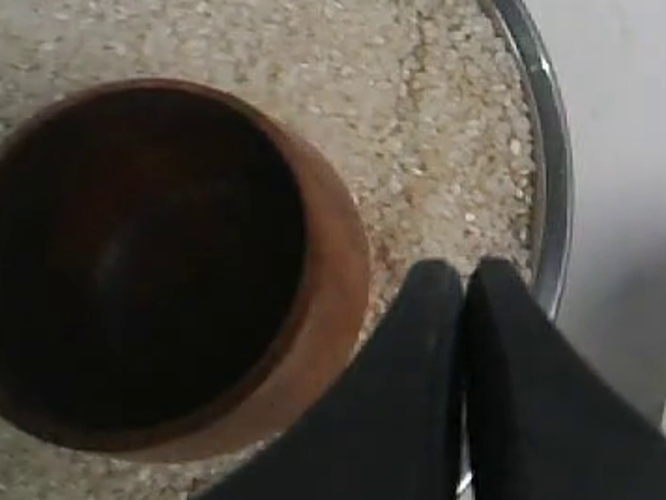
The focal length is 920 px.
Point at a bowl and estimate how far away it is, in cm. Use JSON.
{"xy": [154, 289], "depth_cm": 23.0}
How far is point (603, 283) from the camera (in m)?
0.27
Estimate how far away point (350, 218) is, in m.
0.23
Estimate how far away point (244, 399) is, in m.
0.18
